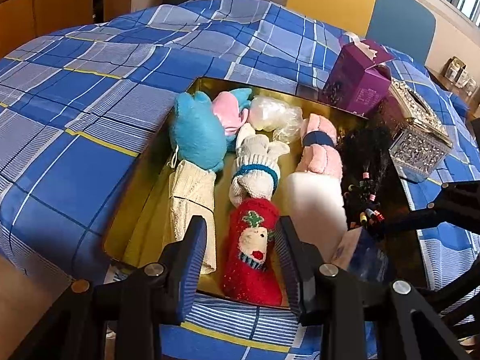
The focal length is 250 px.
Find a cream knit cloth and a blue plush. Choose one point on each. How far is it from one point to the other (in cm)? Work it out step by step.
Cream knit cloth: pixel (190, 183), depth ≈ 23.1 cm
Blue plush: pixel (197, 131), depth ≈ 24.0 cm
Gap in the image plane ≈ 4.9 cm
Depth gap = 24.0 - 23.1 = 0.9 cm
Distance = sqrt(gap in the image plane^2 + depth gap^2) = sqrt(4.9^2 + 0.9^2) = 5.0 cm
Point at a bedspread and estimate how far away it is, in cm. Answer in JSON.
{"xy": [30, 155], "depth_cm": 24.0}
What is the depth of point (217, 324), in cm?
17.4
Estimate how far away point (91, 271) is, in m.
0.177
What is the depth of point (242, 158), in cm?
23.7
